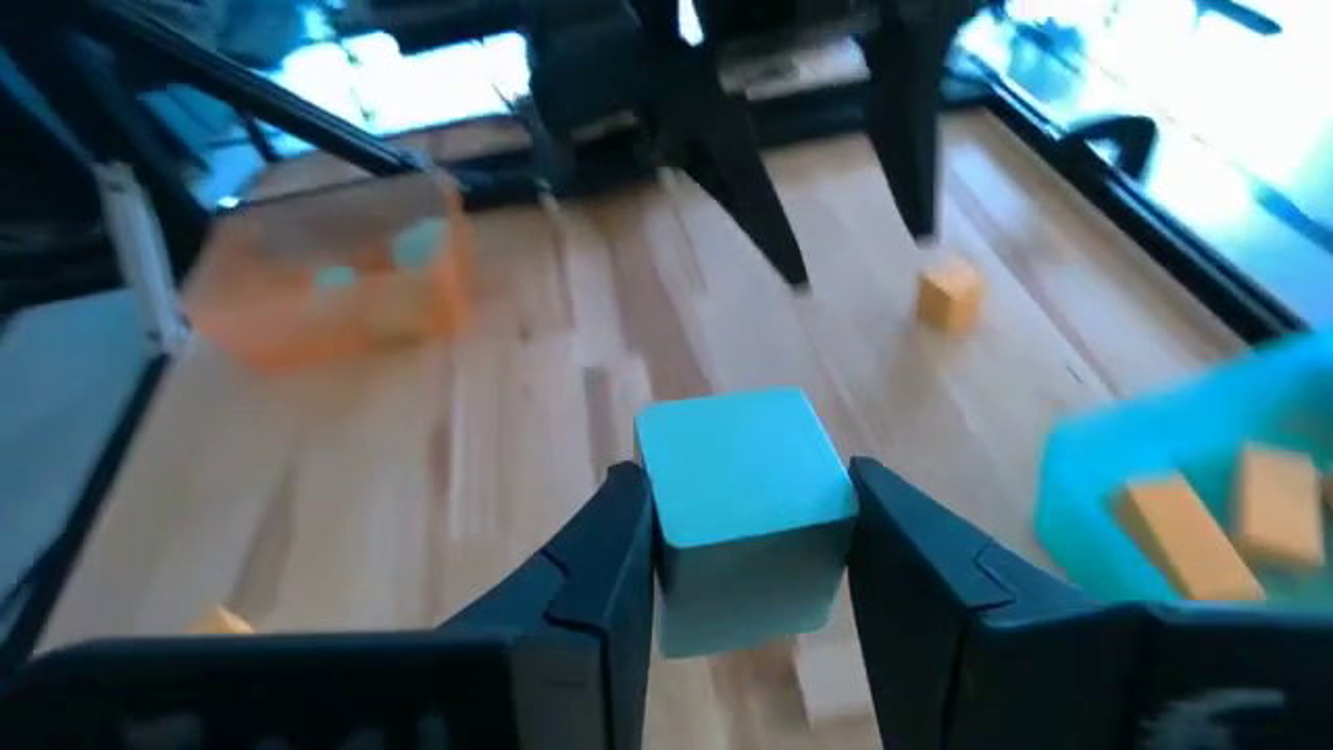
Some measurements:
1. In image coordinates where x increases rightward, what sign, positive or negative, does the horizontal displacement from the tan block at <1275, 501> to the cube at <746, 476> have?
negative
2. Swinging the camera right or left would put the teal bin at <1261, 398> closer to the centre of view. Which is it?
right
3. From the viewpoint of someone standing in front of the camera but facing toward the lens, on which side, right or left, does the tan block at <1275, 501> sit relative to the cube at <746, 476>?
left
